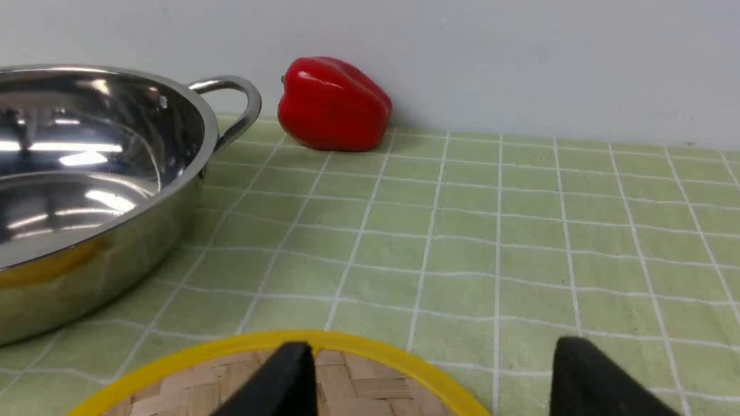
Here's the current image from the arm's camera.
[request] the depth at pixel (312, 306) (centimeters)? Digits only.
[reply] 31.5
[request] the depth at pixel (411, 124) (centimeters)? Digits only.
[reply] 53.8
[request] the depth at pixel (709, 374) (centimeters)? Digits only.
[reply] 28.0
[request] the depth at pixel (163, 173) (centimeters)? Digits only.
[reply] 42.4
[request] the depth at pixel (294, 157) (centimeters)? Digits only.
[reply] 46.8
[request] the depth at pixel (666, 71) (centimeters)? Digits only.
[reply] 47.0
